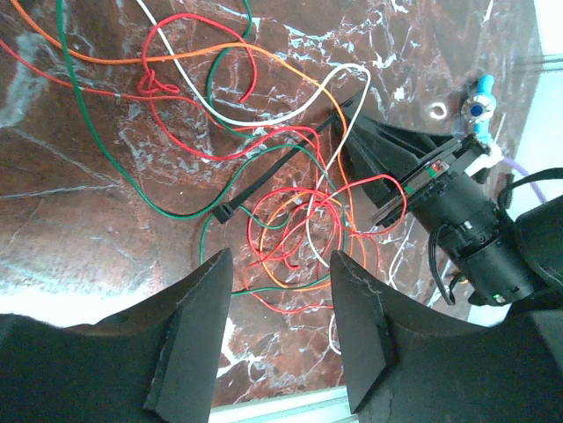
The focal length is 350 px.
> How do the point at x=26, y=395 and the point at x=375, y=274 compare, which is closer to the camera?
the point at x=26, y=395
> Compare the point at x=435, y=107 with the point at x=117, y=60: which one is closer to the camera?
the point at x=117, y=60
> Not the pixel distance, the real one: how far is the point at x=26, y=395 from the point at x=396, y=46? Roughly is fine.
38 centimeters
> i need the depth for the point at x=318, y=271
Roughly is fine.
32 centimeters
